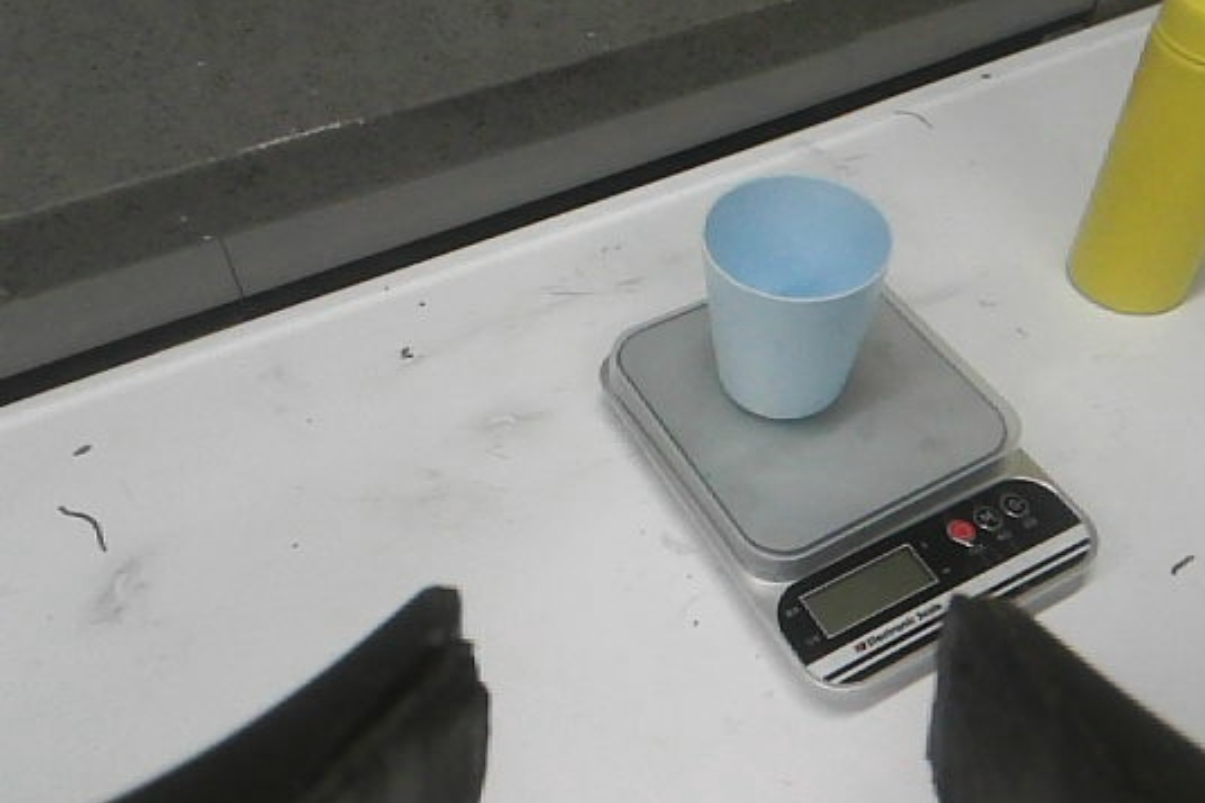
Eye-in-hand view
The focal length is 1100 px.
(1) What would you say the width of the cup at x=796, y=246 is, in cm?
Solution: about 6.5 cm
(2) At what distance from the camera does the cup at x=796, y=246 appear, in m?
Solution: about 0.461 m
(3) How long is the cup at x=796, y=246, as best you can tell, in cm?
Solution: about 9.9 cm
